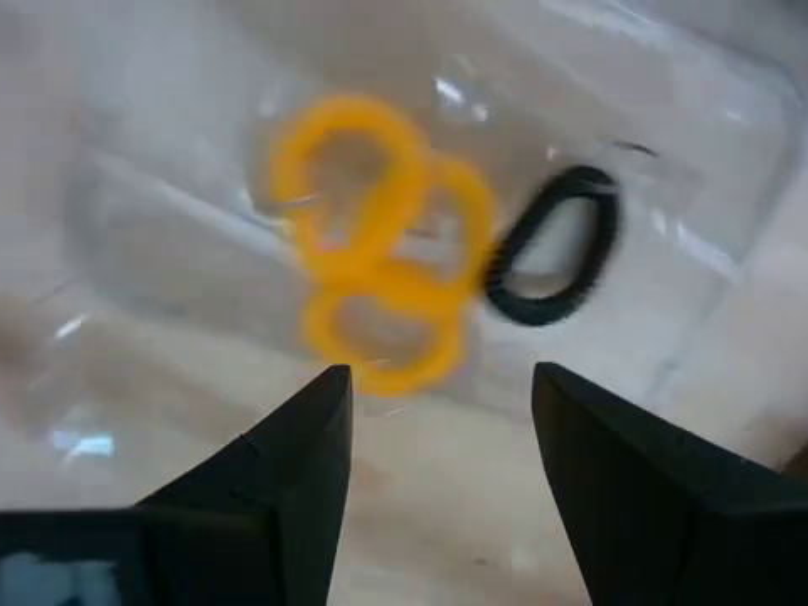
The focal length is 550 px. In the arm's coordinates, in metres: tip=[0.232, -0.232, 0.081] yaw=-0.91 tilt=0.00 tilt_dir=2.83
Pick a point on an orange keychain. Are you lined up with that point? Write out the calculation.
Orange keychain: pixel (357, 270)
Where the gripper would land: (431, 259)
Offset right in the picture ≈ -0.026 m
Offset up in the picture ≈ -0.004 m
Picture right, in the arm's axes = (cos(yaw), sin(yaw)) = (cos(-0.91), sin(-0.91)) = (0.614, -0.790)
Picture up, in the arm's axes = (-sin(yaw), cos(yaw)) = (0.790, 0.614)
Move = offset right · picture right + offset up · picture up = -0.026 · (0.614, -0.790) + (-0.004) · (0.790, 0.614) = (-0.019, 0.018) m
Goal = tip + move = (0.232, -0.232) + (-0.019, 0.018) = (0.213, -0.214) m
Length of the move = √((-0.019)² + 0.018²) = 0.026 m
Lined up (within 0.02 m)? 0.026 ≥ 0.02, so no
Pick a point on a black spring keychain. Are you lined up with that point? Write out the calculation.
Black spring keychain: pixel (581, 184)
Where the gripper would land: (431, 259)
Offset right in the picture ≈ 0.051 m
Offset up in the picture ≈ 0.027 m
Picture right, in the arm's axes = (cos(yaw), sin(yaw)) = (cos(-0.91), sin(-0.91)) = (0.614, -0.790)
Picture up, in the arm's axes = (-sin(yaw), cos(yaw)) = (0.790, 0.614)
Move = offset right · picture right + offset up · picture up = 0.051 · (0.614, -0.790) + 0.027 · (0.790, 0.614) = (0.053, -0.024) m
Goal = tip + move = (0.232, -0.232) + (0.053, -0.024) = (0.285, -0.256) m
Length of the move = √(0.053² + (-0.024)²) = 0.058 m
Lined up (within 0.02 m)? 0.058 ≥ 0.02, so no
